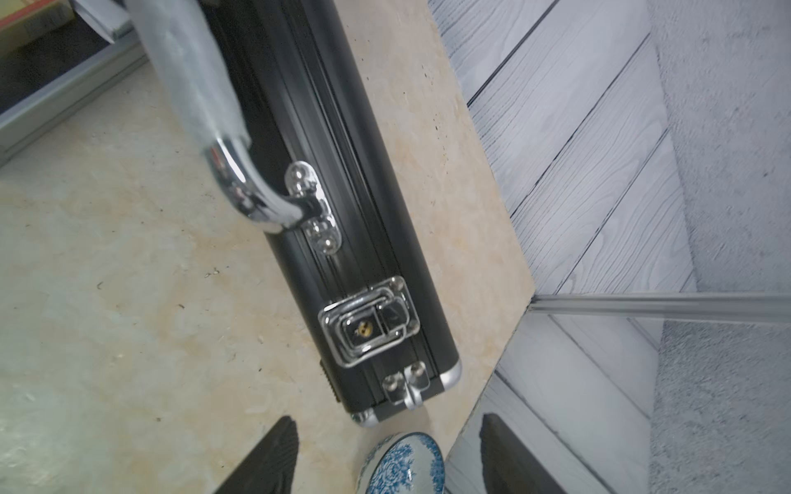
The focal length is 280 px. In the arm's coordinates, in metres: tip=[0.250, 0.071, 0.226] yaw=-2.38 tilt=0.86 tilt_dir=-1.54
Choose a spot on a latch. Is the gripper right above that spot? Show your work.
Latch: pixel (368, 321)
Spot straight below the gripper: (344, 394)
Offset right in the image ≈ 0.004 m
Offset up in the image ≈ 0.029 m
Image right, in the arm's axes = (cos(yaw), sin(yaw)) = (cos(-2.38), sin(-2.38)) = (-0.724, -0.690)
Image up, in the arm's axes = (-sin(yaw), cos(yaw)) = (0.690, -0.724)
Move = offset right · image right + offset up · image up = 0.004 · (-0.724, -0.690) + 0.029 · (0.690, -0.724) = (0.017, -0.024) m
New position = tip + move = (0.250, 0.071) + (0.017, -0.024) = (0.267, 0.047) m
Length of the move = √(0.017² + (-0.024)²) = 0.029 m
Lined up (within 0.02 m)? 0.029 ≥ 0.02, so no
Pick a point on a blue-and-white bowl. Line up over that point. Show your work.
Blue-and-white bowl: pixel (402, 465)
Spot straight below the gripper: (344, 394)
Offset right in the image ≈ 0.153 m
Offset up in the image ≈ -0.129 m
Image right, in the arm's axes = (cos(yaw), sin(yaw)) = (cos(-2.38), sin(-2.38)) = (-0.724, -0.690)
Image up, in the arm's axes = (-sin(yaw), cos(yaw)) = (0.690, -0.724)
Move = offset right · image right + offset up · image up = 0.153 · (-0.724, -0.690) + (-0.129) · (0.690, -0.724) = (-0.200, -0.012) m
New position = tip + move = (0.250, 0.071) + (-0.200, -0.012) = (0.050, 0.059) m
Length of the move = √((-0.200)² + (-0.012)²) = 0.200 m
Lined up to begin with (within 0.02 m)? 0.200 ≥ 0.02, so no
